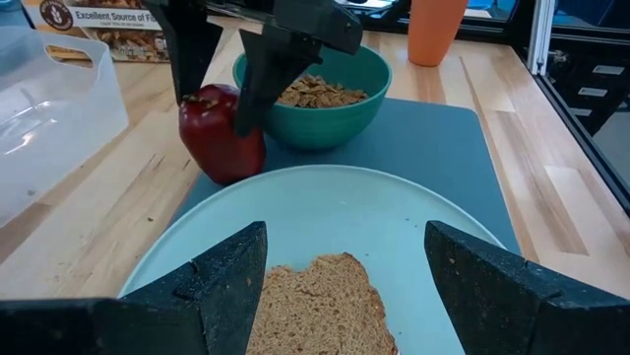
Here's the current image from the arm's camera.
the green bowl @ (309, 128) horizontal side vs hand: left
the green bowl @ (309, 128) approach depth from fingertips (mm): 170
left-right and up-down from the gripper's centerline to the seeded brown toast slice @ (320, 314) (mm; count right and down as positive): -9, 84
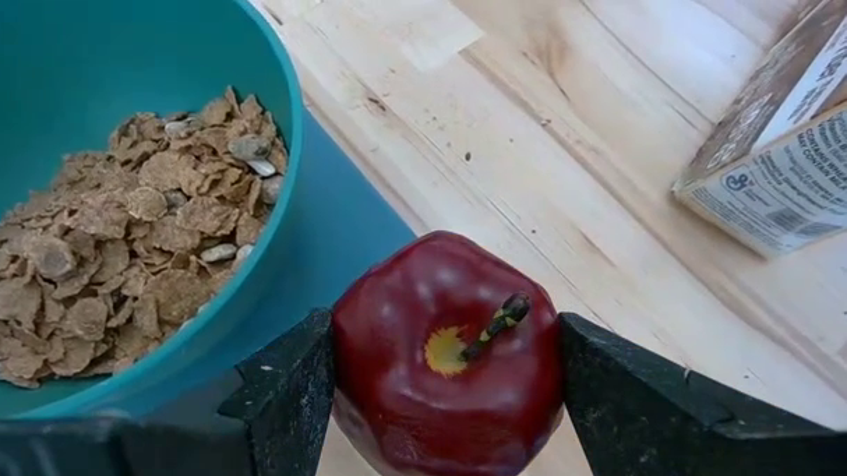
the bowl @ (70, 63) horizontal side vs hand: left
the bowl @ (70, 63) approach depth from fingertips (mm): 92
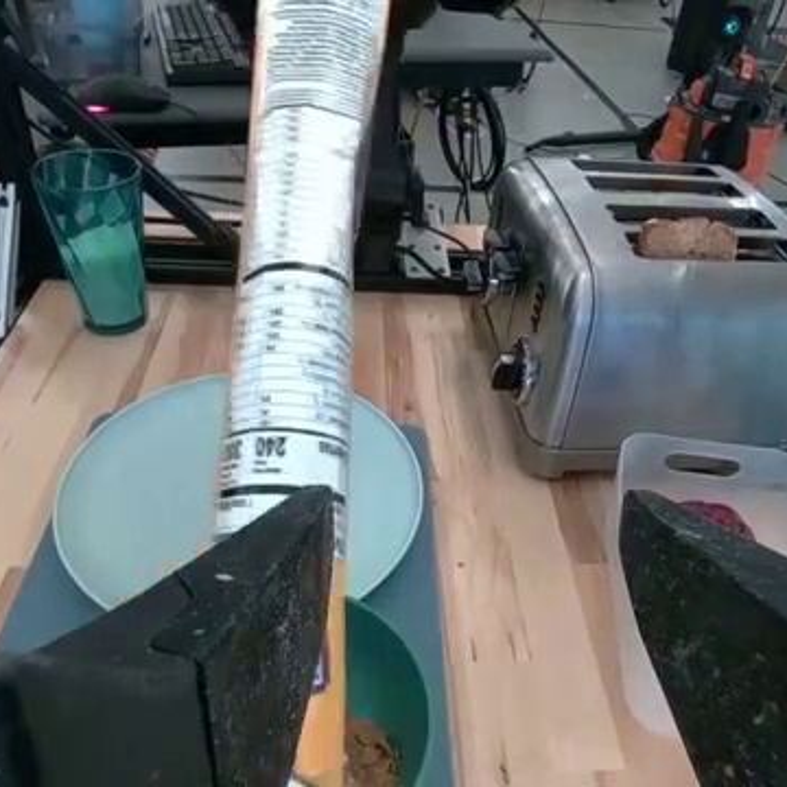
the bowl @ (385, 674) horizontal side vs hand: left
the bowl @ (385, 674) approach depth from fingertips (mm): 218
